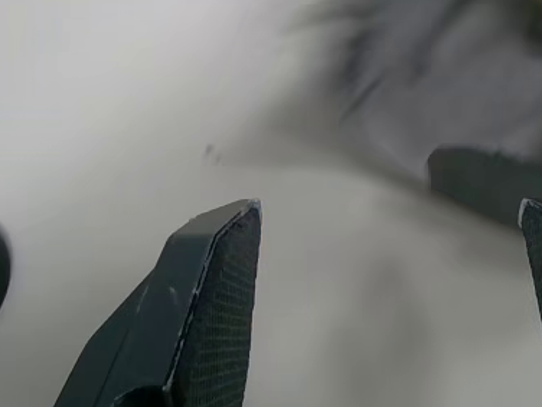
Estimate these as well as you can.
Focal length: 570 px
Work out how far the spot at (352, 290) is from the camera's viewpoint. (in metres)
0.148 metres
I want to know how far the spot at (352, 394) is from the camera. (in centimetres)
13.0 centimetres
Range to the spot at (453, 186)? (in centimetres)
15.5 centimetres
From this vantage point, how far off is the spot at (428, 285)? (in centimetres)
14.3 centimetres
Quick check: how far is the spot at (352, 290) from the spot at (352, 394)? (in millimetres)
27 millimetres
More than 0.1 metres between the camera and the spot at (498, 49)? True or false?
True
